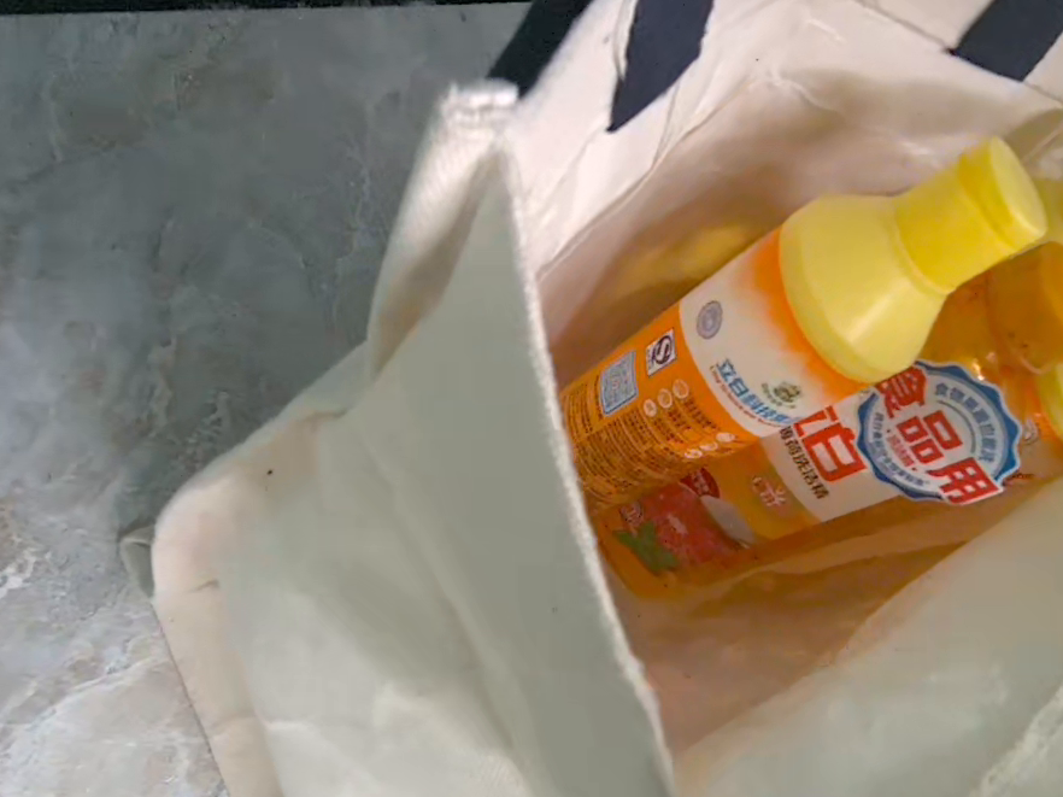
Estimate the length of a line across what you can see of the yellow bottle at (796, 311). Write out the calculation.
Actual size ~ 5.2 cm
Edge pixels: (760, 238), (840, 398)
Size in the image = sqrt((840 - 760)**2 + (398 - 238)**2) = 179 px
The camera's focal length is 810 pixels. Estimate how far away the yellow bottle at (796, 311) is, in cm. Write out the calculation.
Depth = focal length * actual size / size in the image = 810 * 5.2 / 179 = 23.5 cm
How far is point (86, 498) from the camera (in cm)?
29.3
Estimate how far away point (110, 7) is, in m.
0.365
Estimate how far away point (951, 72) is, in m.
0.268
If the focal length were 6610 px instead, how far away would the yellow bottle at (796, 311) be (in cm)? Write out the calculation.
Depth = focal length * actual size / size in the image = 6610 * 5.2 / 179 = 192.0 cm
